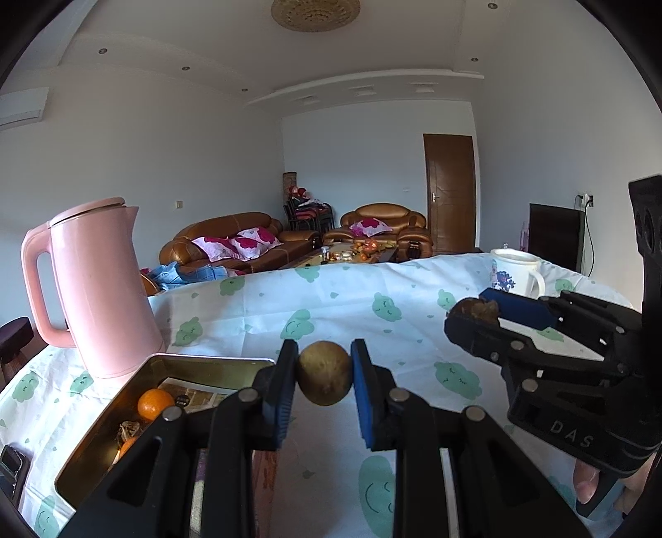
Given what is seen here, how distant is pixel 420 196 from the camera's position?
3.87 m

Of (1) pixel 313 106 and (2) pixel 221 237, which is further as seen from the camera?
(1) pixel 313 106

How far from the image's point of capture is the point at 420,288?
1.405 ft

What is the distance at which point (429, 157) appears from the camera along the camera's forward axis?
3641 millimetres

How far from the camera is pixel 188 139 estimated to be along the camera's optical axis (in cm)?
240.4

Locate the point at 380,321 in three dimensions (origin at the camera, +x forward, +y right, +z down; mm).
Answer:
(375, 86, 59)

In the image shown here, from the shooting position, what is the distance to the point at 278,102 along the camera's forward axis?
344.8 cm

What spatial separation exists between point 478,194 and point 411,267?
13.810ft

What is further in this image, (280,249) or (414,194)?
(414,194)

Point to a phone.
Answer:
[13, 464]

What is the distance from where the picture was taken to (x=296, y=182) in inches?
177.81

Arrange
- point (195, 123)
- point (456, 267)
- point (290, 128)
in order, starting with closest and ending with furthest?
point (456, 267), point (195, 123), point (290, 128)

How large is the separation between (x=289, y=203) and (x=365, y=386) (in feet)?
14.44

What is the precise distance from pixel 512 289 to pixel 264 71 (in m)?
3.76

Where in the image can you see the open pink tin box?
(99, 447)

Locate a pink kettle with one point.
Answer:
(97,286)

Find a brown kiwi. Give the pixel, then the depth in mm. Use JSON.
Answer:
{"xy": [325, 379], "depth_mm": 99}

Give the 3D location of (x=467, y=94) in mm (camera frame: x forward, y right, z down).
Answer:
(2768, 2349, -3097)

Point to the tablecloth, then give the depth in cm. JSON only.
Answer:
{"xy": [331, 302], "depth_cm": 41.1}

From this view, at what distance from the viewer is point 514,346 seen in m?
0.09

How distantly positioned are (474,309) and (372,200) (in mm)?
4339

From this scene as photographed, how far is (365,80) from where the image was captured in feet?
9.25
